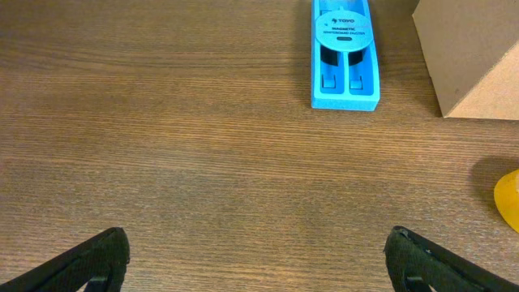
Which edge of the blue whiteboard duster, right or left as the camera sees it, should a person grab to hold it at the end nearest the gripper? left
Sweeping right in the camera image, does the gripper travel away from or toward the blue whiteboard duster? toward
